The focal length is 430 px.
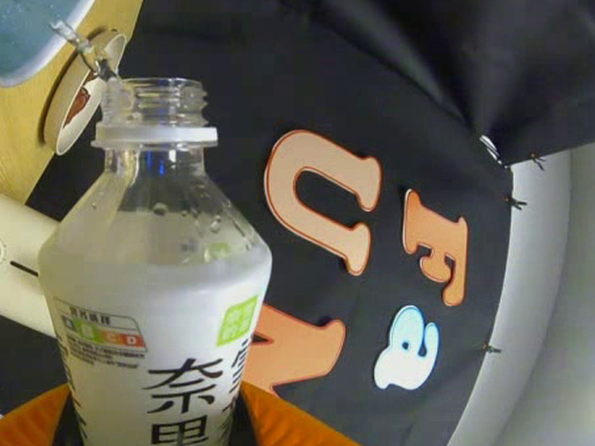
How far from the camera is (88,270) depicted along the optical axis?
0.247 ft

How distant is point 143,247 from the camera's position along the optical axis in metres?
0.080

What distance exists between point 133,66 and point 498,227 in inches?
47.87

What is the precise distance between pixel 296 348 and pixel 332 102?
1.976 ft

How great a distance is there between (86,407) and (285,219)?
0.703m

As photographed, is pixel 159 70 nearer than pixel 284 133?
Yes

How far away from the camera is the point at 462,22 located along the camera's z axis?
90.9 cm

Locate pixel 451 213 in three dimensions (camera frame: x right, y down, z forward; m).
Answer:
(0.432, -0.026, 1.145)

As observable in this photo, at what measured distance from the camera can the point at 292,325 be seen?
74.7 cm

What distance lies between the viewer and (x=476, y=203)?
4.115 feet

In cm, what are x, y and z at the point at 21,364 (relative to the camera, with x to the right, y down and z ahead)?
(-37.4, 24.2, 49.1)

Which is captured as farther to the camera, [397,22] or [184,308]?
[397,22]

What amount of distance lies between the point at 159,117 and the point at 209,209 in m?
0.025

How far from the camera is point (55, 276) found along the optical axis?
77mm

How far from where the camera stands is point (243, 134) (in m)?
0.787

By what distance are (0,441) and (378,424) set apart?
0.927 meters

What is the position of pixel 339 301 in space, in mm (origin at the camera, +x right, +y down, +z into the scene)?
(87, 171, 828)

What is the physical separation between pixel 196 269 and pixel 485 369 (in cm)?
140.9

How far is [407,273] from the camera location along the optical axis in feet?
3.209

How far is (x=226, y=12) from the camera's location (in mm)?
835

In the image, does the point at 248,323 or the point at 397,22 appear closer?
the point at 248,323

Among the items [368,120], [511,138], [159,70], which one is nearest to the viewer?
[159,70]

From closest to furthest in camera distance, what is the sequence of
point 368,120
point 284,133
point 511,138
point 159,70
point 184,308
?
point 184,308 < point 159,70 < point 284,133 < point 368,120 < point 511,138
